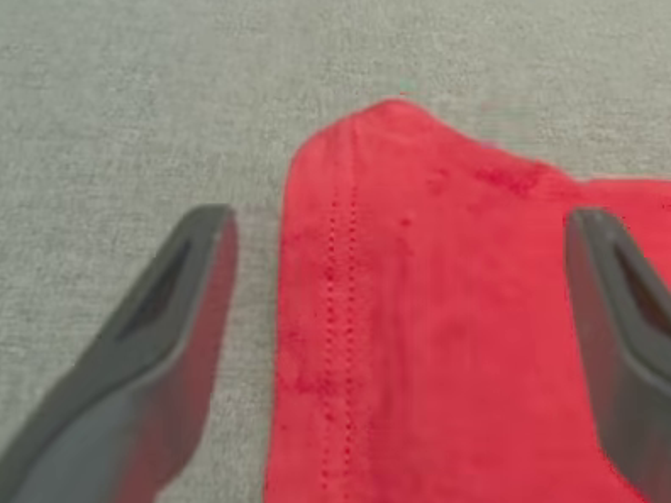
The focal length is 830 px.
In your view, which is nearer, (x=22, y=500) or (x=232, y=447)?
(x=22, y=500)

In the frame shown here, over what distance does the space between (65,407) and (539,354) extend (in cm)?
14.5

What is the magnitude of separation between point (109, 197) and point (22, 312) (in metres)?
0.044

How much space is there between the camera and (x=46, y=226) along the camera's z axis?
0.228 meters

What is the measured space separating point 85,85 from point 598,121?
0.172 metres

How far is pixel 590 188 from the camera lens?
24.0 centimetres

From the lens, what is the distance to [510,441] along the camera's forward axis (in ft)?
0.615

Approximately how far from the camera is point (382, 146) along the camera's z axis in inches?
8.89

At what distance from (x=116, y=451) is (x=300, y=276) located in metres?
0.132

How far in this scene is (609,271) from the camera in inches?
3.56

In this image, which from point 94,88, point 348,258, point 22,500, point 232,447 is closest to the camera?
point 22,500

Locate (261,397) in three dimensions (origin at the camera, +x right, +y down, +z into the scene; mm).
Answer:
(-16, 33, 194)

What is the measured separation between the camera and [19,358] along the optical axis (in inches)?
7.82

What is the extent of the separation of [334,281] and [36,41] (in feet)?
0.525

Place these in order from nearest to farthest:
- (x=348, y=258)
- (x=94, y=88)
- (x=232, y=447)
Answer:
(x=232, y=447), (x=348, y=258), (x=94, y=88)

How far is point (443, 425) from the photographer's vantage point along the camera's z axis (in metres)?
0.187

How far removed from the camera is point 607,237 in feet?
0.313

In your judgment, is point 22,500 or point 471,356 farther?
point 471,356

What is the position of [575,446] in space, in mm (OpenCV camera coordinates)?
(55, 44, 188)

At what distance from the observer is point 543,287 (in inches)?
8.41

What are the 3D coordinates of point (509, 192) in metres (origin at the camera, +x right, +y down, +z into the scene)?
(0.050, -0.017, 0.229)

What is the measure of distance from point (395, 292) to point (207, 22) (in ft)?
0.508
